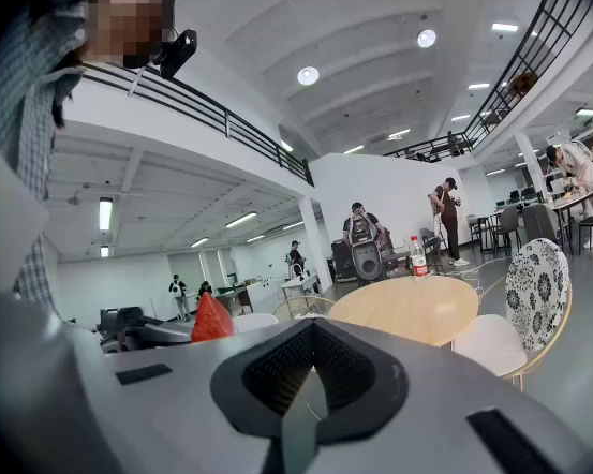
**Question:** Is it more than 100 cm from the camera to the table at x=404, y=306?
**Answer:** No.

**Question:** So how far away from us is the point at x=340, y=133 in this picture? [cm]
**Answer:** 546

